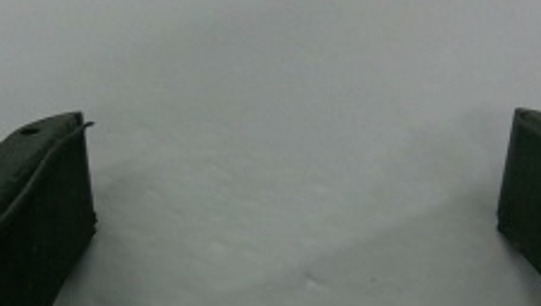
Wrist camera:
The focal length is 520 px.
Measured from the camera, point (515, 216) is 9.1cm away.
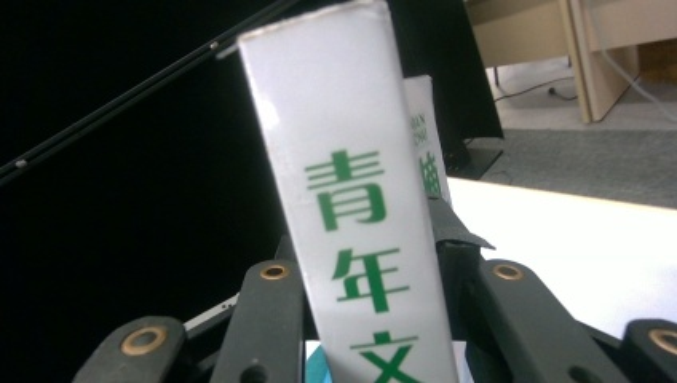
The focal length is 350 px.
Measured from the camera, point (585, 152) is 137.1cm away.
